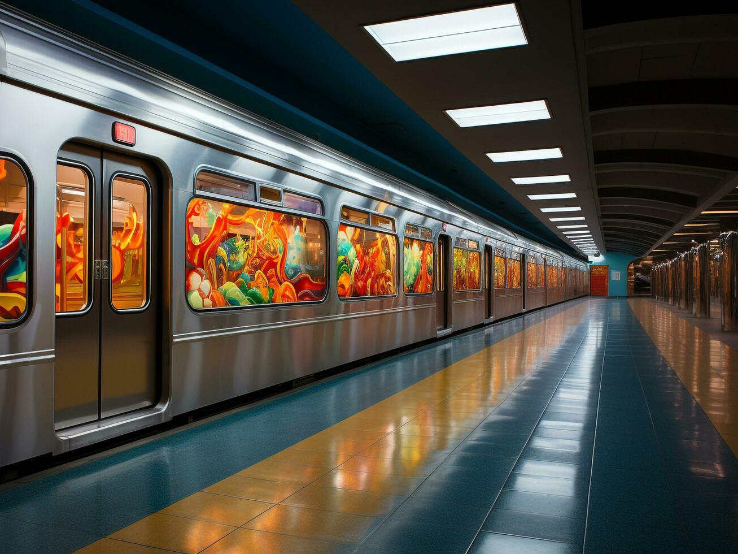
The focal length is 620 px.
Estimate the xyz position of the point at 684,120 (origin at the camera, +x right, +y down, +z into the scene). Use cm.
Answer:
(484, -241, 990)

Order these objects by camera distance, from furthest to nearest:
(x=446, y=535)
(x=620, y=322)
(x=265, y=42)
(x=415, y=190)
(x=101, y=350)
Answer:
(x=620, y=322)
(x=415, y=190)
(x=265, y=42)
(x=101, y=350)
(x=446, y=535)

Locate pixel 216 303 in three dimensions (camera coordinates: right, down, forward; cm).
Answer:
(-134, 24, 537)

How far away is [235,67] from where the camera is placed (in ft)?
24.6

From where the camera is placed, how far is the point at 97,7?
5.60 m

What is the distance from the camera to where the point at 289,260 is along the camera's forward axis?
21.7ft

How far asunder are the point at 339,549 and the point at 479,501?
100 cm

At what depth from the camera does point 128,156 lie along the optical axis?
4516mm

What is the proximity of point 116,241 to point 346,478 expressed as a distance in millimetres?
2354

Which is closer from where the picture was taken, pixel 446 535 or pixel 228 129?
pixel 446 535

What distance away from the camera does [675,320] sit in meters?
20.0

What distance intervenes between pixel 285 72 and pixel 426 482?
6284mm

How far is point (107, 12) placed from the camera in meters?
5.73

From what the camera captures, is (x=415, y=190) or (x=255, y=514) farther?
(x=415, y=190)

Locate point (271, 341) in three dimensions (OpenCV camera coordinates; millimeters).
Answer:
(-995, 651, 6235)

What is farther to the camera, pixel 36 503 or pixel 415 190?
pixel 415 190

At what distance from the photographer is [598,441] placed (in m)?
4.80

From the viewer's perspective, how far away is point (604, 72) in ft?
27.3

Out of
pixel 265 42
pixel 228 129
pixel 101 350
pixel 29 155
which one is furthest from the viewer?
pixel 265 42

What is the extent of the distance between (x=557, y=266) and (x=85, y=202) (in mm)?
31559

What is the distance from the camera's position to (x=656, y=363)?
9.45 meters

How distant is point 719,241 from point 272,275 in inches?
720

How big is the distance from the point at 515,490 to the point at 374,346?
5449 millimetres
